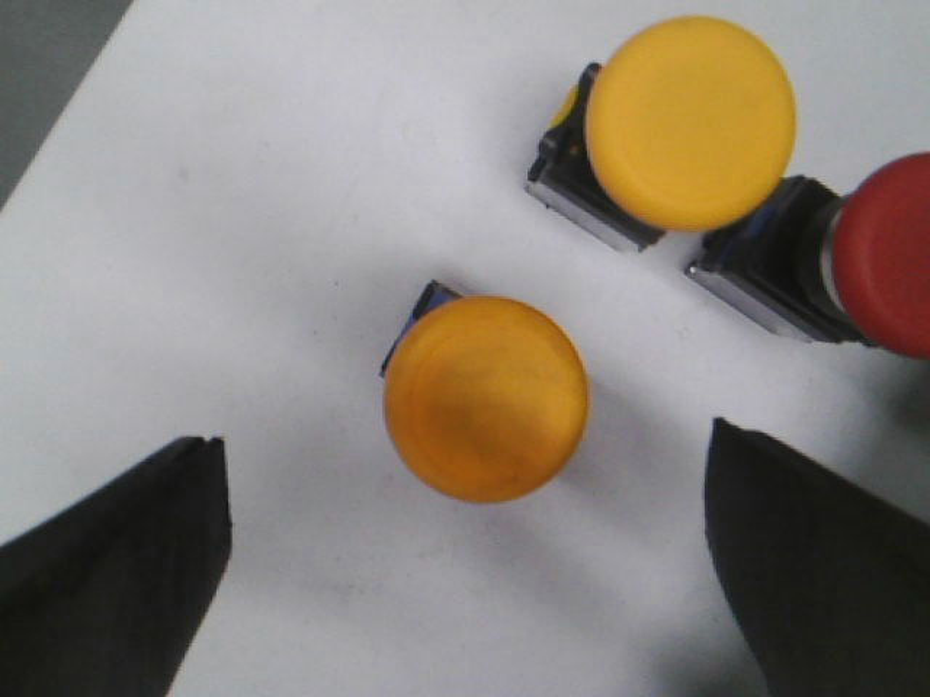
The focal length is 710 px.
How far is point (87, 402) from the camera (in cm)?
20.0
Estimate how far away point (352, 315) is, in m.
0.203
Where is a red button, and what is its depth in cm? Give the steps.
Location: (882, 228)
Endpoints: (881, 169), (881, 344)
Span in pixels = 344 - 169 = 175 px
Actual span ≈ 3.3 cm
Depth = focal length · actual span / span in pixels = 710 · 3.3 / 175 = 13.4 cm
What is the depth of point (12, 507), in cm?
20.0
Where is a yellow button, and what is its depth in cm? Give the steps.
Location: (486, 384)
Endpoints: (384, 399), (587, 399)
Span in pixels = 587 - 384 = 203 px
Actual span ≈ 3.8 cm
Depth = focal length · actual span / span in pixels = 710 · 3.8 / 203 = 13.3 cm
